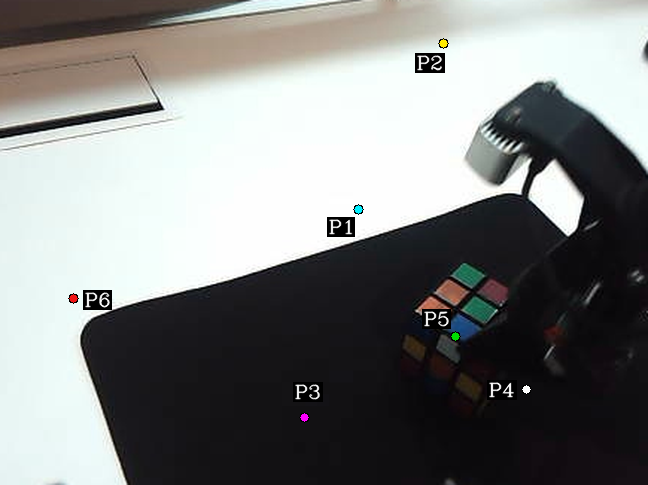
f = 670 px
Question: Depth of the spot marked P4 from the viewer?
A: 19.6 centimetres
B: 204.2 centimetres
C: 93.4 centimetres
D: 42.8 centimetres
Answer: D

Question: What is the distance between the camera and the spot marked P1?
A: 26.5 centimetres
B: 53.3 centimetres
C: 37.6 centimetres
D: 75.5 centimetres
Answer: B

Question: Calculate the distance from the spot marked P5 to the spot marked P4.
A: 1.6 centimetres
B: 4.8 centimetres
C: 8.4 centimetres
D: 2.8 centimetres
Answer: C

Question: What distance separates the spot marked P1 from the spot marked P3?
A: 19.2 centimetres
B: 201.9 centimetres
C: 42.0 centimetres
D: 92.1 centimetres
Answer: A

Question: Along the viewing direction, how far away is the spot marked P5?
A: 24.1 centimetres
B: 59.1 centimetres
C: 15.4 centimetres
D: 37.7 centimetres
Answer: D

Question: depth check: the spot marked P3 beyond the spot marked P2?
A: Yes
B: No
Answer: B

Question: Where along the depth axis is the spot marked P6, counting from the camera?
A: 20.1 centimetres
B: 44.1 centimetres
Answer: B

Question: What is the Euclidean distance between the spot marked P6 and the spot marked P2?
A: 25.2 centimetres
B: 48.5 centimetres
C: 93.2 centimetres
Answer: B

